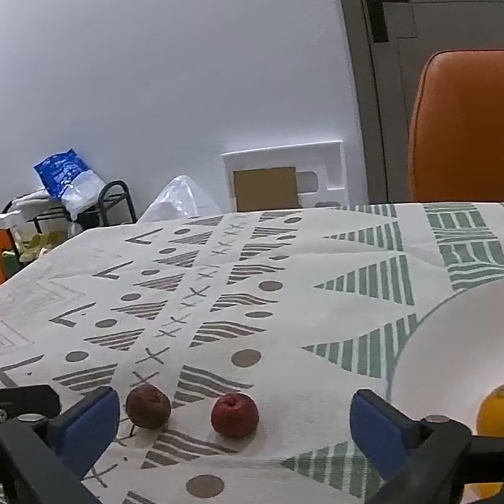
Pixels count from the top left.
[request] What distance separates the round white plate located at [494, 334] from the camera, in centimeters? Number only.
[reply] 23.3
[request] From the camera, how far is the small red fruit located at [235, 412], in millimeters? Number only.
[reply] 236
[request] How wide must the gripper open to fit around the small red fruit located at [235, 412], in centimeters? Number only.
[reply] 2.5
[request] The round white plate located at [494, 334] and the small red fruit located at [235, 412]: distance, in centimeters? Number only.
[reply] 15.1
